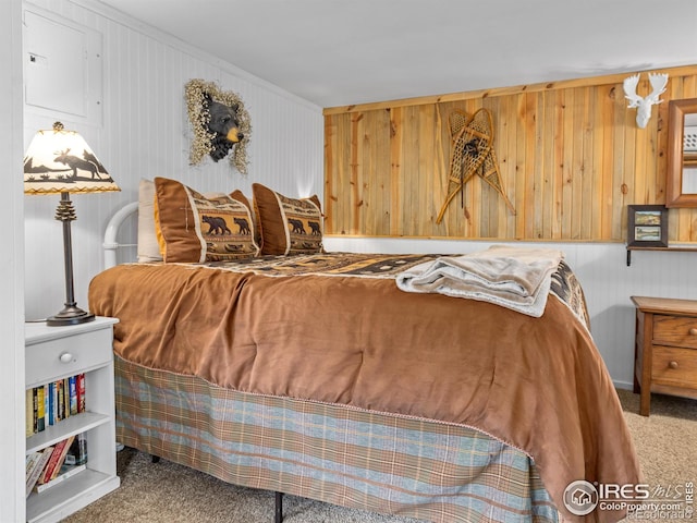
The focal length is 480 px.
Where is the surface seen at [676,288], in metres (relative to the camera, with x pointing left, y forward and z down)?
(-2.24, 3.28, 0.18)

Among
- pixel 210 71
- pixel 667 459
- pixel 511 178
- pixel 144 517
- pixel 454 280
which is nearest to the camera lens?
pixel 454 280

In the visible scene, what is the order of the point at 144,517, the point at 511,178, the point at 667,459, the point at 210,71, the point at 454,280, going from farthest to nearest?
the point at 511,178 > the point at 210,71 > the point at 667,459 > the point at 144,517 > the point at 454,280

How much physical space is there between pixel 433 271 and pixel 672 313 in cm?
209

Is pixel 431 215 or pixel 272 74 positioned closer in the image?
pixel 272 74

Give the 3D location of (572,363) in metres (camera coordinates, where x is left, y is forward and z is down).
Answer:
(-0.59, 1.26, 0.27)

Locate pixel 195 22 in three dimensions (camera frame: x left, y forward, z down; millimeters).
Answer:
(834, 2625, -1303)

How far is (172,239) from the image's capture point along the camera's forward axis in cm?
221

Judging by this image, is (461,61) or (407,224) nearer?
(461,61)

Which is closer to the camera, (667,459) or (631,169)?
(667,459)

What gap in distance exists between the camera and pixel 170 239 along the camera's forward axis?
2213 millimetres

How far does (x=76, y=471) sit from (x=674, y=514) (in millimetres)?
2283

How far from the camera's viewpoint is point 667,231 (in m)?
3.27

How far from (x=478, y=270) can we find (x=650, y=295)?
262cm

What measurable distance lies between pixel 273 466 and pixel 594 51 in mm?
3024

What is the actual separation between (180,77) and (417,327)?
232 centimetres

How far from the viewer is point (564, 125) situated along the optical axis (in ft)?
11.9

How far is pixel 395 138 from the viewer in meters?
4.21

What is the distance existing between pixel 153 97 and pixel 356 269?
1.69 metres

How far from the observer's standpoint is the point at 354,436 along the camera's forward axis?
1509mm

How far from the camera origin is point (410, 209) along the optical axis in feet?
13.8

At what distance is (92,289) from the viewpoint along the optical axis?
2.11 m

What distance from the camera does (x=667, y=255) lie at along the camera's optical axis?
3301mm
